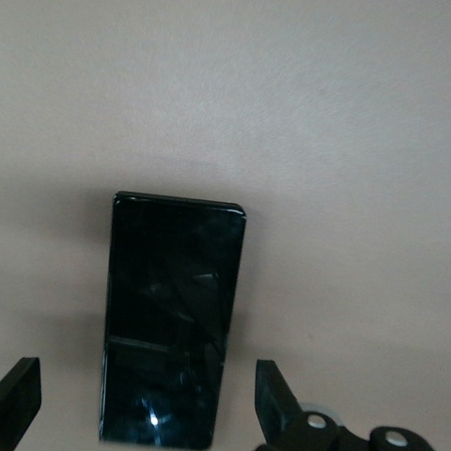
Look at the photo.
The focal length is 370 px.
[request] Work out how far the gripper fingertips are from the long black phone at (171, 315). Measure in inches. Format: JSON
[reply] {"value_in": 1.6}
